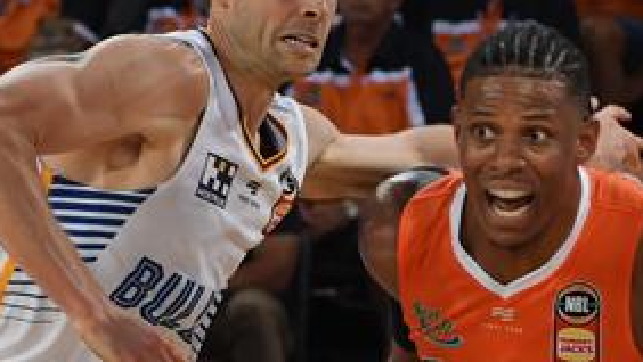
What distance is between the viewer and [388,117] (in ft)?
56.9

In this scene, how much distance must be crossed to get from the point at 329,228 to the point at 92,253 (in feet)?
27.4

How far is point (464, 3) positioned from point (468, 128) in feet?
30.0

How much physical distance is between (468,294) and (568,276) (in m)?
0.24

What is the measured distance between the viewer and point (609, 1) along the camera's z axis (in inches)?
728

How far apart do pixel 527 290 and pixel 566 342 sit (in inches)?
5.9

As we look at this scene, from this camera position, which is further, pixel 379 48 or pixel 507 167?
pixel 379 48

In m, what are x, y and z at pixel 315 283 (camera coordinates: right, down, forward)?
(-0.02, 0.43, 17.65)

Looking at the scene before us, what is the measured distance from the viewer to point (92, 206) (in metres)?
8.98

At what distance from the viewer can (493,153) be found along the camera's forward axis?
8.81m

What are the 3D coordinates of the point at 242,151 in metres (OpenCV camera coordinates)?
(-0.17, -0.06, 9.19)

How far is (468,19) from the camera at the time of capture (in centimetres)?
1796

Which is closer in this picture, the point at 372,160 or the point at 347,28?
the point at 372,160

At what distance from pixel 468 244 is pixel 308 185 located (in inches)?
43.5

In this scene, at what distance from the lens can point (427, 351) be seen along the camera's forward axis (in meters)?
9.16

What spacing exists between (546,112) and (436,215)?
1.70 ft

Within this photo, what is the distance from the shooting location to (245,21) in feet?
30.0

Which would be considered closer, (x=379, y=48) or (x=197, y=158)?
(x=197, y=158)

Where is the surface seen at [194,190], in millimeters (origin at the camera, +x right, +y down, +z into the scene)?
(-270, 20, 9015)

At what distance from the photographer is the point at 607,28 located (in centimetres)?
1763

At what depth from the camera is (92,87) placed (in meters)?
8.57
